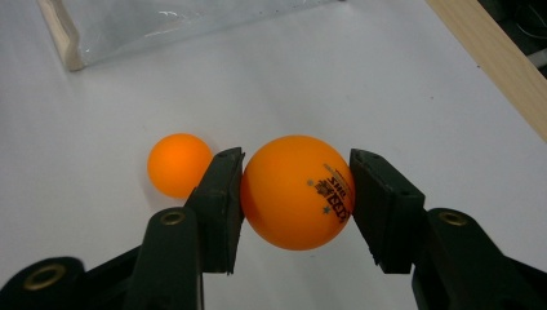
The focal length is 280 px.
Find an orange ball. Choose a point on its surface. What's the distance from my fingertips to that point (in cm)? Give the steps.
Where the fingertips would meet: pixel (295, 171), depth ≈ 11.2 cm
Orange ball: pixel (181, 155), depth ≈ 15.8 cm
Ahead = object depth − fingertip depth = 15.8 − 11.2 = 4.6 cm
Right of the fingertips ≈ -6.0 cm
Down from the fingertips ≈ -0.6 cm
Straight-line distance = √(ahead² + right² + down²) = √(4.6² + (-6.0)² + (-0.6)²) = 7.6 cm
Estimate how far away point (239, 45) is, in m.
0.233
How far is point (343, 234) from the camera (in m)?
0.194
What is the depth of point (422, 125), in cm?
23.5
